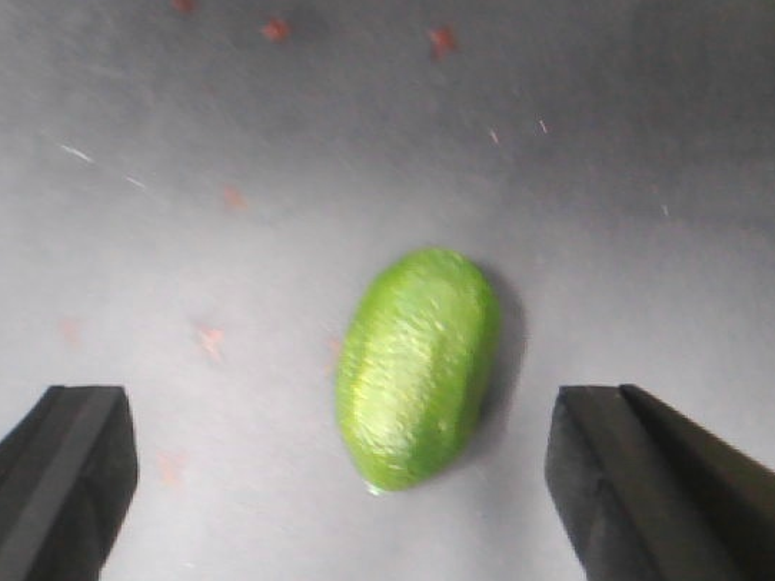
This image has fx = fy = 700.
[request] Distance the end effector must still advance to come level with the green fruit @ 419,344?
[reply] 3.7 inches from the fingertips.
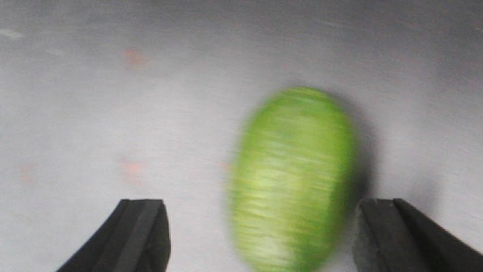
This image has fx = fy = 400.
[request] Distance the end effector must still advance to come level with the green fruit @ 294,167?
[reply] 1.1 inches from the fingertips.
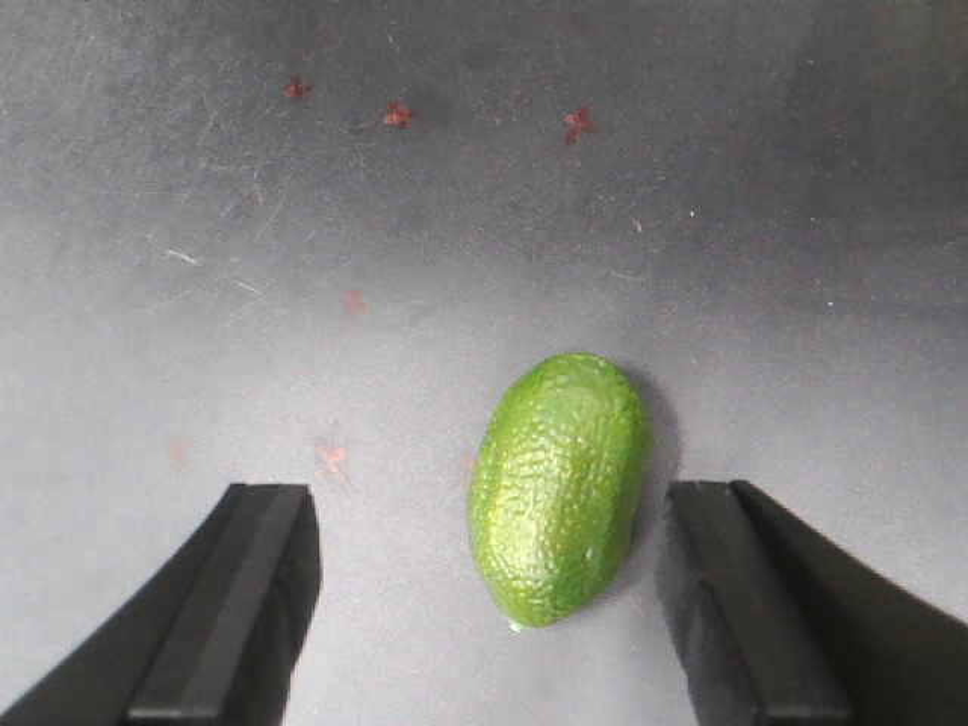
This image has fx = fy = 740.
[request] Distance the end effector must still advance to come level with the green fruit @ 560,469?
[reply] 3.2 inches from the fingertips.
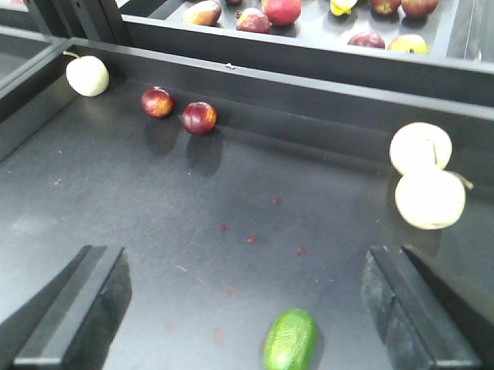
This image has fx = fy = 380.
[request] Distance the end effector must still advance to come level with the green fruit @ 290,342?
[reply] 8.5 inches from the fingertips.
